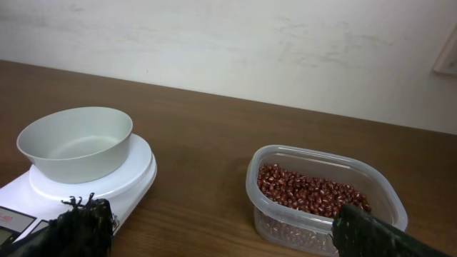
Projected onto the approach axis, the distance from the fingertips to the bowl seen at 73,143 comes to 21 centimeters.
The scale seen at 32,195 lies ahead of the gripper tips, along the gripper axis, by 13 centimeters.
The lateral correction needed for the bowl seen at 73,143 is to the left.
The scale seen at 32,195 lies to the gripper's left.
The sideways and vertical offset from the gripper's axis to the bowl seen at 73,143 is 22 centimeters left and 8 centimeters down.
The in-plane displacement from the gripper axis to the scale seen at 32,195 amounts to 22 centimeters left and 11 centimeters down.
